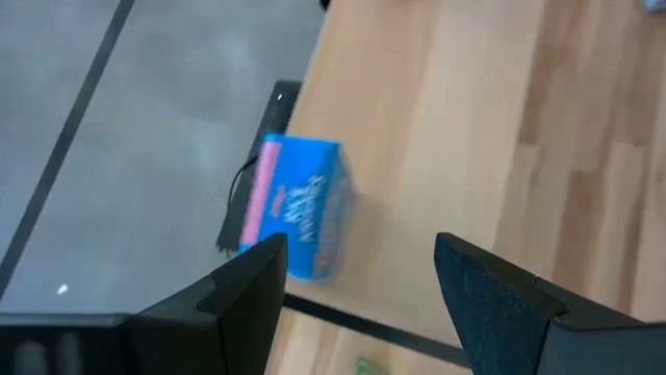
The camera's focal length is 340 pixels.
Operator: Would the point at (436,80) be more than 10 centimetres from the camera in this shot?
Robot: yes
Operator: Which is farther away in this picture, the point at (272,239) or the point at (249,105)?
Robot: The point at (249,105), I'd say.
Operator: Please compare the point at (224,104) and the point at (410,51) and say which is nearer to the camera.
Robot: That's the point at (410,51).
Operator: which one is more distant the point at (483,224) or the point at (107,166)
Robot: It's the point at (107,166).
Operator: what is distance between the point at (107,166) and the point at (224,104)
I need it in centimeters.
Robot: They're about 58.4 centimetres apart.
